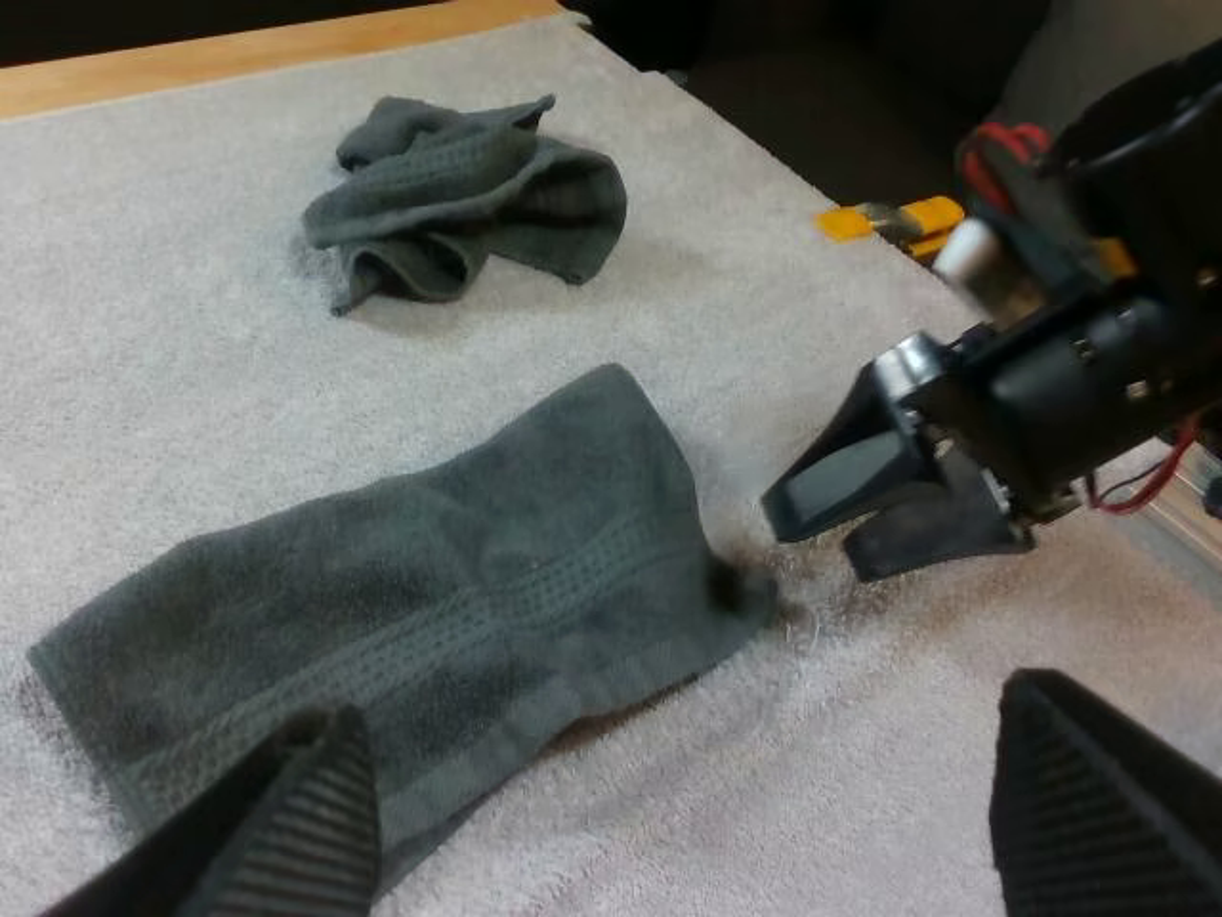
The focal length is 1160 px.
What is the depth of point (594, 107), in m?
0.773
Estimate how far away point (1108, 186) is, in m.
0.358
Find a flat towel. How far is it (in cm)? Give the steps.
Location: (422, 595)
Endpoints: (125, 815), (686, 463)
Apparent size = sqrt((686 - 125)**2 + (815 - 463)**2) = 662 px
True size ~ 27.1 cm
Depth = focal length * true size / apparent size = 1160 * 27.1 / 662 = 47.5 cm
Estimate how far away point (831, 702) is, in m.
0.480
